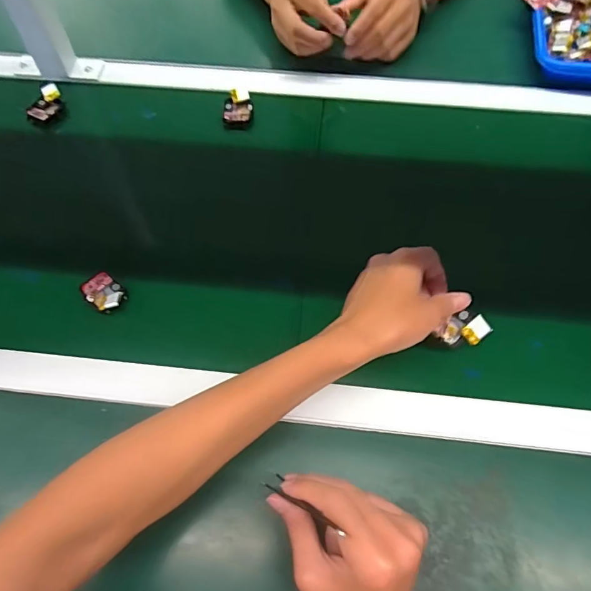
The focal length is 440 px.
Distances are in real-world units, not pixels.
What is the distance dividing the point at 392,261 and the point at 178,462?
0.226m

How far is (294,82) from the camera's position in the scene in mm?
634

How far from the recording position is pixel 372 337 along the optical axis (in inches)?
12.73

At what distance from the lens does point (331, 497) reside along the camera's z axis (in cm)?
28.1

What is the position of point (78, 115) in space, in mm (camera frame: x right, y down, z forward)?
(-298, -234, 626)

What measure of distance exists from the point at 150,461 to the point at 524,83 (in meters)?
0.699

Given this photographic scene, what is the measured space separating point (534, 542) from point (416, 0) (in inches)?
25.64

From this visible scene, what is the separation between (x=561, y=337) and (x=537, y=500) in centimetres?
16.1

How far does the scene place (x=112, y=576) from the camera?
0.343 meters

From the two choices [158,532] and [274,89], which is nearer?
[158,532]

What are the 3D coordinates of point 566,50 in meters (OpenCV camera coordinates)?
(0.349, -0.305, 0.643)

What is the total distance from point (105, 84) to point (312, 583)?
0.666 m

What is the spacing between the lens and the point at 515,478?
364mm

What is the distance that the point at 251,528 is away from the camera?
386 millimetres

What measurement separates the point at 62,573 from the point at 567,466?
39.4 cm

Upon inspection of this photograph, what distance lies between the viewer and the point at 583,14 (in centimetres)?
67.2

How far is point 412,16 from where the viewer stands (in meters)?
0.635

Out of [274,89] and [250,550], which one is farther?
[274,89]

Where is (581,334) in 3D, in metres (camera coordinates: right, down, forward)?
(0.281, 0.045, 0.445)

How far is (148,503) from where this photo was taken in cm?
26.0
